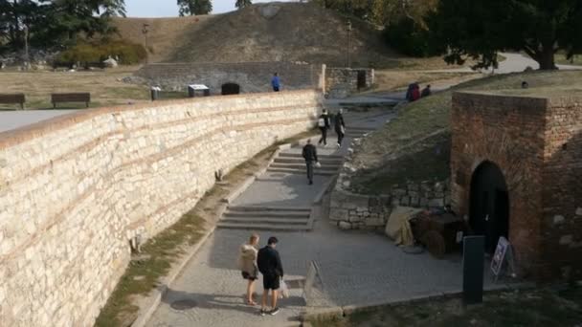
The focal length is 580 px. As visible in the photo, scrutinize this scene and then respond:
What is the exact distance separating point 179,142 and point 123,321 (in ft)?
22.8

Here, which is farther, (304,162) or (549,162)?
(304,162)

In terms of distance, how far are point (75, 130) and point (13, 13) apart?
1676 inches

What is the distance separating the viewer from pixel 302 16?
5072 centimetres

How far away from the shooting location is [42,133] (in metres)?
8.88

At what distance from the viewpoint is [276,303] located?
35.8ft

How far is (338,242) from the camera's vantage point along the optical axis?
14.5 metres

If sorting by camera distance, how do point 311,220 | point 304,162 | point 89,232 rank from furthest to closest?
1. point 304,162
2. point 311,220
3. point 89,232

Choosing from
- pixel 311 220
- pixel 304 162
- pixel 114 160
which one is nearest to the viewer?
pixel 114 160

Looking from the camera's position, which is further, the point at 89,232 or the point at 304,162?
the point at 304,162

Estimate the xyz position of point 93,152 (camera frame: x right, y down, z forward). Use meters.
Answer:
(-3.88, -0.22, 11.34)

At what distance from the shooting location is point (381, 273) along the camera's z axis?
12.3 m

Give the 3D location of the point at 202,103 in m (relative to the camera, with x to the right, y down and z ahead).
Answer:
(-2.80, -1.89, 18.23)

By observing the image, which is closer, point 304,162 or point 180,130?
point 180,130

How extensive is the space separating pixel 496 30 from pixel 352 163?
1145 cm

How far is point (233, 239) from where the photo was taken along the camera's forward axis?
1491 cm

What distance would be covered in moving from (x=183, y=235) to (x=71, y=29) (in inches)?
1451

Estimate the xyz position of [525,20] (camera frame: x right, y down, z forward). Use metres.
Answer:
(9.64, -5.90, 23.78)

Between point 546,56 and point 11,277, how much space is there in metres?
24.9

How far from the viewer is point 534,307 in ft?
33.8

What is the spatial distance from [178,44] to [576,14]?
34.4m

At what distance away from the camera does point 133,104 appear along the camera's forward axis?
46.8 ft

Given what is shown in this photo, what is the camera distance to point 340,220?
15.4m
